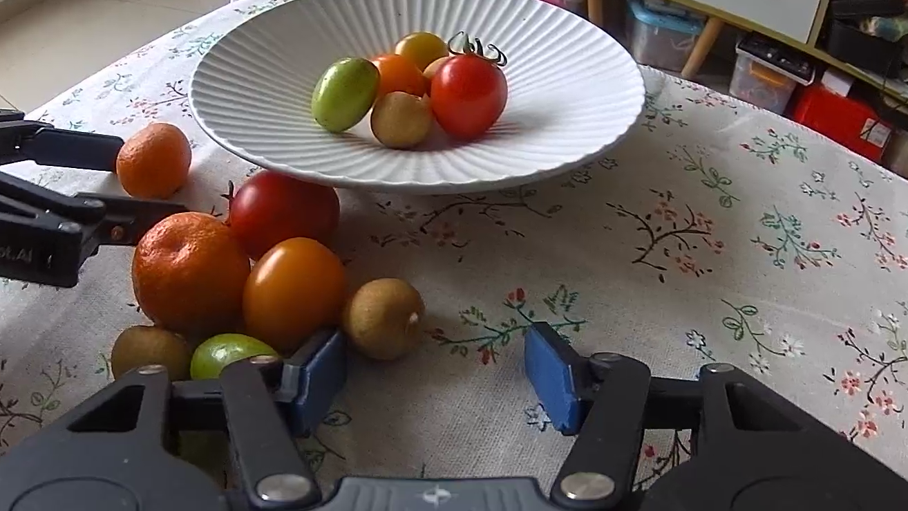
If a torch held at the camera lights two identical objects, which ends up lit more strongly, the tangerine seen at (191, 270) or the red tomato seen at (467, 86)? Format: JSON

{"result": "the tangerine"}

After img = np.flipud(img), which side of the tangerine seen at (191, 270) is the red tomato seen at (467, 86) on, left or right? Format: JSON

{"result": "right"}

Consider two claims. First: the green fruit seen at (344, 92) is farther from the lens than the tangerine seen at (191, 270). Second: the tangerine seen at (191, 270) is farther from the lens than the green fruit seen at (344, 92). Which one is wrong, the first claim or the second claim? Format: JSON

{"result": "the second claim"}

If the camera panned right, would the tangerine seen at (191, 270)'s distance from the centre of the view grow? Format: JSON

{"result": "yes"}

